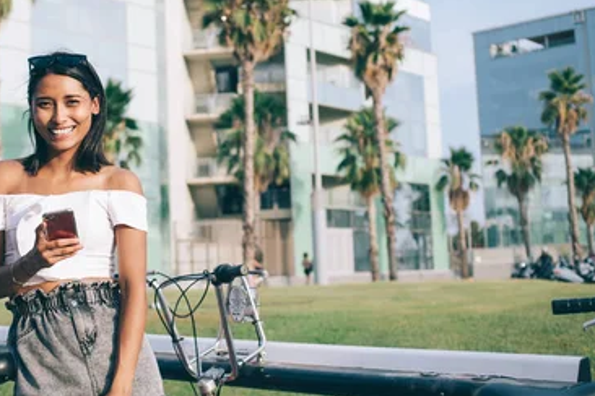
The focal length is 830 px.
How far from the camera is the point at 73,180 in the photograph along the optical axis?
8.38ft

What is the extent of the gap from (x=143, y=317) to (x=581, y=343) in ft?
23.7

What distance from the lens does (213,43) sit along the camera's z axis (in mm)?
46482

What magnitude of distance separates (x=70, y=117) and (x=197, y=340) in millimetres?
1365

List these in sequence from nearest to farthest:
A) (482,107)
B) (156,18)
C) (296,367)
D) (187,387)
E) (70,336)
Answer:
1. (70,336)
2. (296,367)
3. (187,387)
4. (156,18)
5. (482,107)

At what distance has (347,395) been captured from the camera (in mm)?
2922

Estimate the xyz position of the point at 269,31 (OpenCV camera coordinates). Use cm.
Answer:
(-109, -640, 3195)

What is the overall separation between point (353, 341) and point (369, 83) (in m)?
28.6

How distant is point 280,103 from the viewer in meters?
45.2

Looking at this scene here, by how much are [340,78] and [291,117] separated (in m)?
5.92

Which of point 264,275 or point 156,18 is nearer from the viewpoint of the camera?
point 264,275

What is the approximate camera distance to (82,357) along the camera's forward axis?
2408mm

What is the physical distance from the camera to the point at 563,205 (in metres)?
53.8

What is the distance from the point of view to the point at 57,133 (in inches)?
101

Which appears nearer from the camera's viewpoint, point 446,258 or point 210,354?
point 210,354

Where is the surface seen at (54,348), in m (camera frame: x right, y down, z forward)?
(-0.71, 0.44, 2.40)

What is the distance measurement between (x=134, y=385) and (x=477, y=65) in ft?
138

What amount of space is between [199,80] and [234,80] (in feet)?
6.86

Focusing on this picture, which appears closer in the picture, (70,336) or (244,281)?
(70,336)

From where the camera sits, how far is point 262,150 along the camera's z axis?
140 ft

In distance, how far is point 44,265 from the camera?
2289 millimetres

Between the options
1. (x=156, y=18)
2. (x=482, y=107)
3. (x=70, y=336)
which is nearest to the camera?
(x=70, y=336)

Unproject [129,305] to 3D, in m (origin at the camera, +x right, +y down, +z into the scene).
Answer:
(-0.49, 0.32, 2.42)
